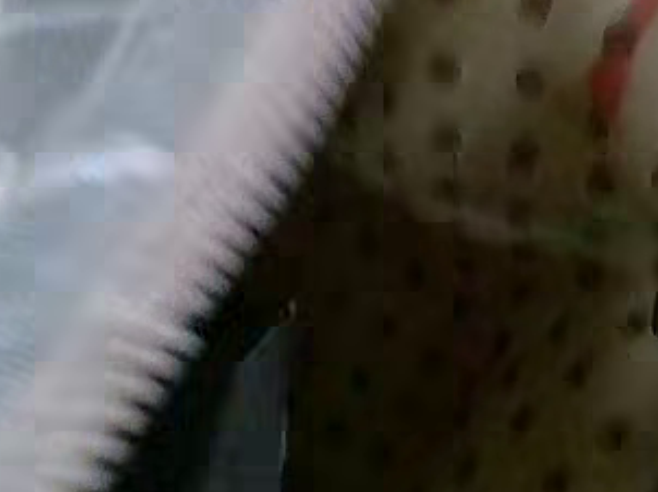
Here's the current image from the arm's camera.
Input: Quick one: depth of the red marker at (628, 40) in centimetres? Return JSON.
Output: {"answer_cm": 8.2}
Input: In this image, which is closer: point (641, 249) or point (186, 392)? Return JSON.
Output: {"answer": "point (186, 392)"}
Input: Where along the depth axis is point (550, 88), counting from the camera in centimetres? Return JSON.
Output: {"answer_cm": 8.6}
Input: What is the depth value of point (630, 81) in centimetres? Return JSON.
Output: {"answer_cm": 7.9}
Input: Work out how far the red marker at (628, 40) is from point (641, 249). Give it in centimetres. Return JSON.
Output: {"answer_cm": 2.3}
